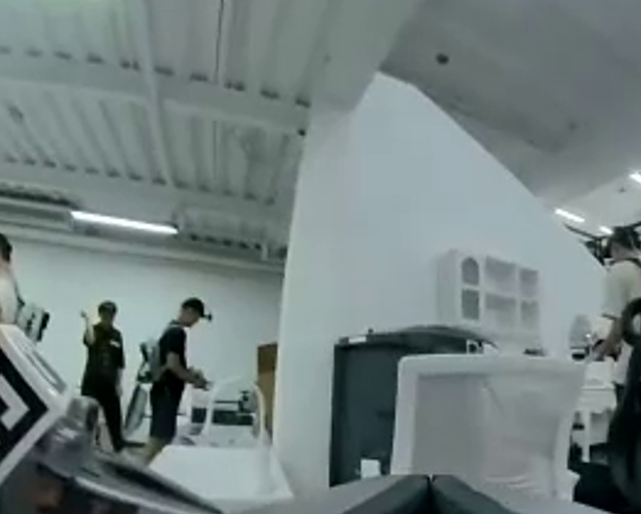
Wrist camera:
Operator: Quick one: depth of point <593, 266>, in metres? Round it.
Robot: 3.63 metres
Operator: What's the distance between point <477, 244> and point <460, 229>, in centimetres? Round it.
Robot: 22 centimetres
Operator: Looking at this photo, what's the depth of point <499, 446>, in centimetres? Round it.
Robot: 73 centimetres
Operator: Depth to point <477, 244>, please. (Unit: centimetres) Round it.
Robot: 317 centimetres
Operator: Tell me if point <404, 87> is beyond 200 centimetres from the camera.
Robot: yes
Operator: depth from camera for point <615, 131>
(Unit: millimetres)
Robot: 5058 millimetres
